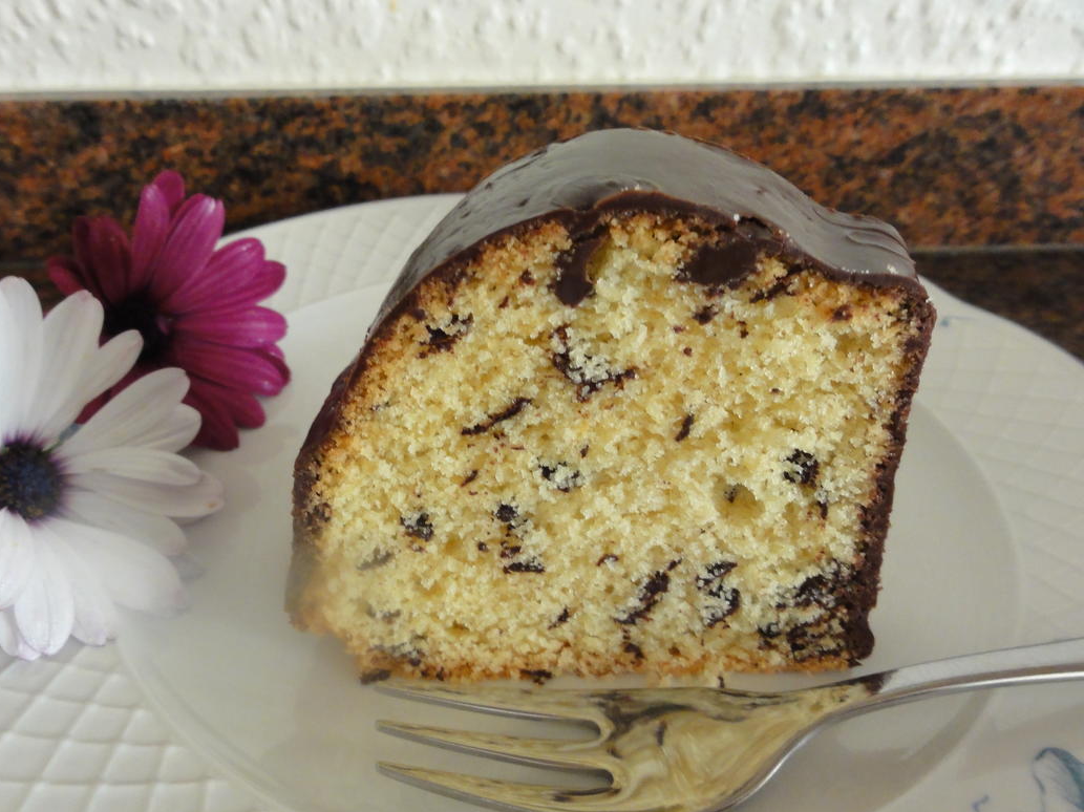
Prompt: What is the depth value of the flower petal near [6, 344] (m)? Leave out the unit.
Response: 0.214

Prompt: What is the depth value of the purple daisy flower near [186, 303] (m)? Leave out the unit.
Response: 0.249

Prompt: What is the depth value of the slice of cake near [616, 427] (m)? Leave out the unit.
Response: 0.209

Prompt: What is the depth value of the chocolate chip in cake near [585, 367] (m)? Leave out the unit.
Response: 0.204

Prompt: What is the depth value of the fork tine near [510, 795] (m)? Leave out the unit.
Response: 0.196

